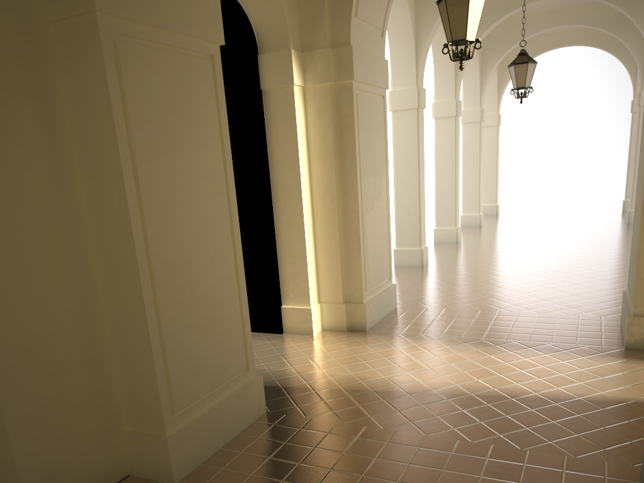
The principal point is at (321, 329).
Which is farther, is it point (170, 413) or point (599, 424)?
point (599, 424)

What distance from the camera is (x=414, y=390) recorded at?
20.3ft

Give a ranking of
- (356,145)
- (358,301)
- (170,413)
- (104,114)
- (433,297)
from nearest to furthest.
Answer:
(104,114), (170,413), (356,145), (358,301), (433,297)

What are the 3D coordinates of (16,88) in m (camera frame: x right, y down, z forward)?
(-2.04, -1.61, 3.68)

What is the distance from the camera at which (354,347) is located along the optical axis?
7771 mm

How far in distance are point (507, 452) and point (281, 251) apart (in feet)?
15.6

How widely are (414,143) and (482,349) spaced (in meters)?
6.85

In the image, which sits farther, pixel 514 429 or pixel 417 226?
pixel 417 226

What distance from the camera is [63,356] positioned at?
4146 millimetres

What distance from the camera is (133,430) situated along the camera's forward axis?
4.73m

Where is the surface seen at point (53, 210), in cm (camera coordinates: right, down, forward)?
(-195, -86, 399)

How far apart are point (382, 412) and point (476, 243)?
11.6 metres

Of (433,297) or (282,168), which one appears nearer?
(282,168)

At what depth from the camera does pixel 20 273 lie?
3.79 m

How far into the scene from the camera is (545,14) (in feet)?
56.3

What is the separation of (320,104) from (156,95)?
3.96 m

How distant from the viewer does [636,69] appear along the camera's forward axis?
775 inches

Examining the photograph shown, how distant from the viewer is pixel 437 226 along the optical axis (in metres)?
16.6

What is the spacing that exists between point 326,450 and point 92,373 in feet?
6.92

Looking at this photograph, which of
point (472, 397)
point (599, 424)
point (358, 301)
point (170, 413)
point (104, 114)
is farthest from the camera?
point (358, 301)

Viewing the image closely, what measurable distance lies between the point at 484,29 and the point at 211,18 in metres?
12.4

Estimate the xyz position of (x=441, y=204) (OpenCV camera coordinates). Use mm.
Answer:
(3566, -3730, 16395)

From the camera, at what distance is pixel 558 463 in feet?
14.9
